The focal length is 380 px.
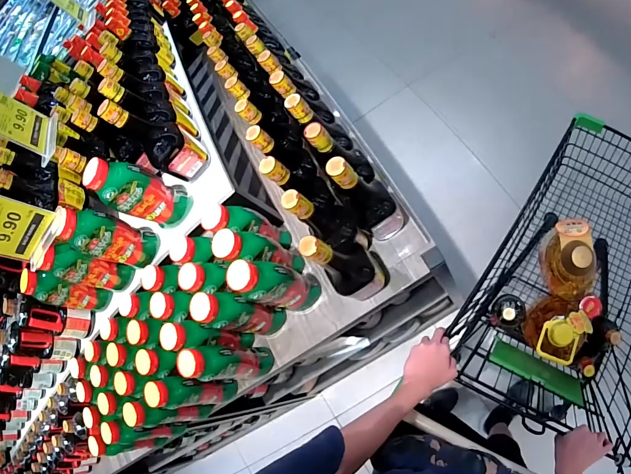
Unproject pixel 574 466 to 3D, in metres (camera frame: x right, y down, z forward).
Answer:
(0.415, 0.370, 0.423)

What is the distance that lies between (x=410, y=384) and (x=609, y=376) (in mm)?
641

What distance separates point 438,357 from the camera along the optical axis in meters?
0.61

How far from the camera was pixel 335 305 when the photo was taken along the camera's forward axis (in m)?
0.80

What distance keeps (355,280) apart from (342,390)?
3.675 ft

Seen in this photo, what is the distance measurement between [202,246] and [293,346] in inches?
11.66

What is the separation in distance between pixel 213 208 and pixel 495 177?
52.28 inches

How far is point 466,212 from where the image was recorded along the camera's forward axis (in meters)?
1.59

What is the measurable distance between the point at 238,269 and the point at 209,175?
0.24 metres

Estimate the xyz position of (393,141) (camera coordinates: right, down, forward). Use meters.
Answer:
(0.374, -0.485, 1.827)

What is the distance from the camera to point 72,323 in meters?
0.80

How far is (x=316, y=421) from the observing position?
150.5 cm

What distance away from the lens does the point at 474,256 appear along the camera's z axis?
1556mm

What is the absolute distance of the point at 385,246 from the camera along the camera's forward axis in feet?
2.55

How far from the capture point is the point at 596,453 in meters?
0.43

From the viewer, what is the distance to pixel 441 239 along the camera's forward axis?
1.70 m

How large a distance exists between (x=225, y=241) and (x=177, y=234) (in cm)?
14.4

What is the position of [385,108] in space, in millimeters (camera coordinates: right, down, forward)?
(346, -680, 1891)
